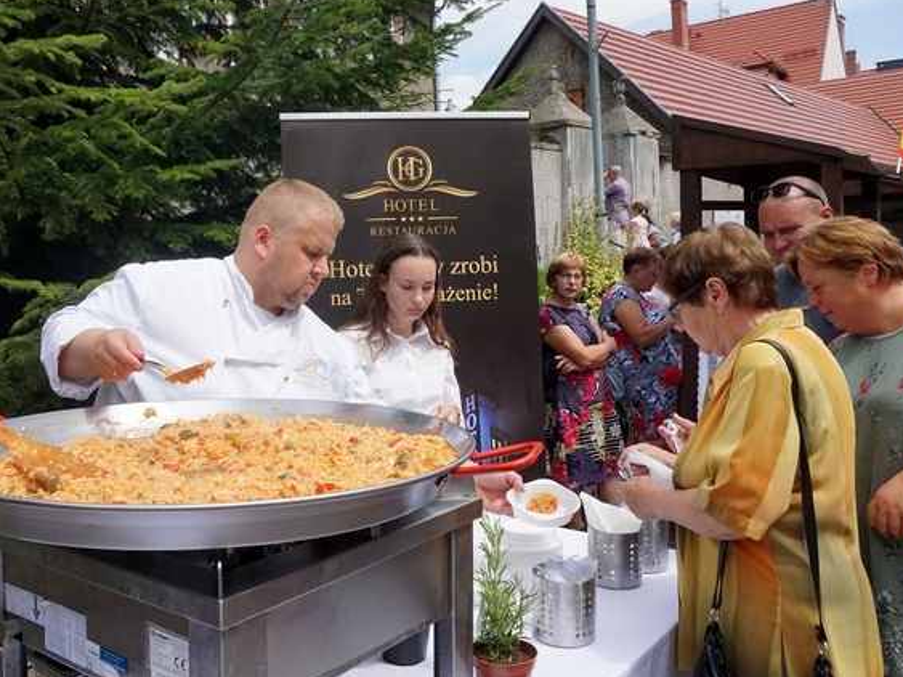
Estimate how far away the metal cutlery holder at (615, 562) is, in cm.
208.6
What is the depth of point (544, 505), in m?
2.320
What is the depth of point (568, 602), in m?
1.752
